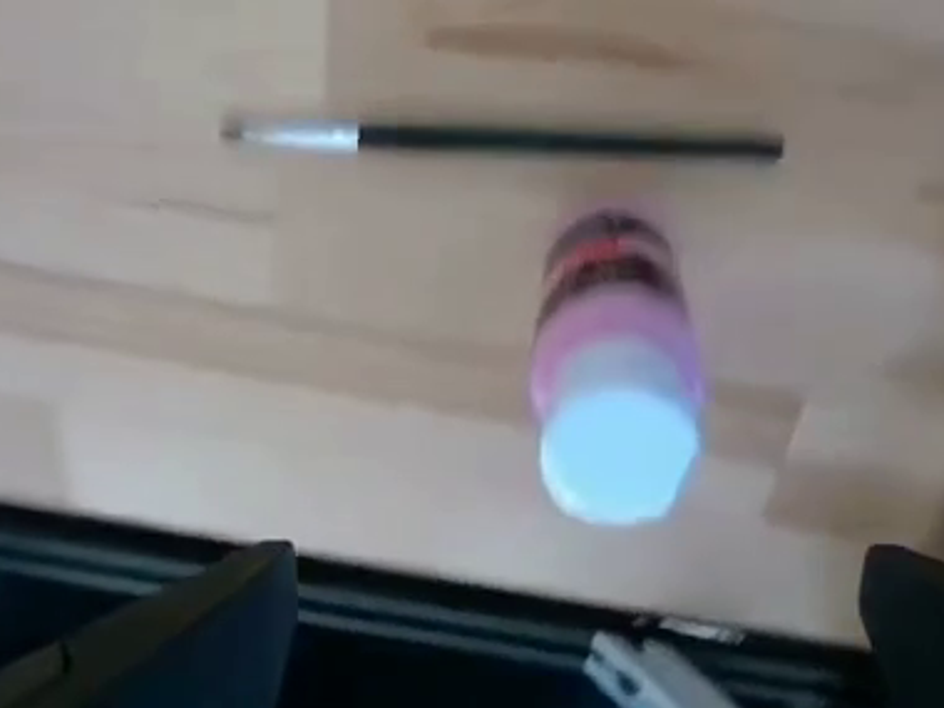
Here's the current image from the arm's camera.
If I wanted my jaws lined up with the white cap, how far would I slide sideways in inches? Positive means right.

0.3

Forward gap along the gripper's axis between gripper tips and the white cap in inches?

1.1

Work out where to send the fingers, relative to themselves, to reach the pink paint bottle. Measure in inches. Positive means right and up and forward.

0.3, 0.7, 1.2

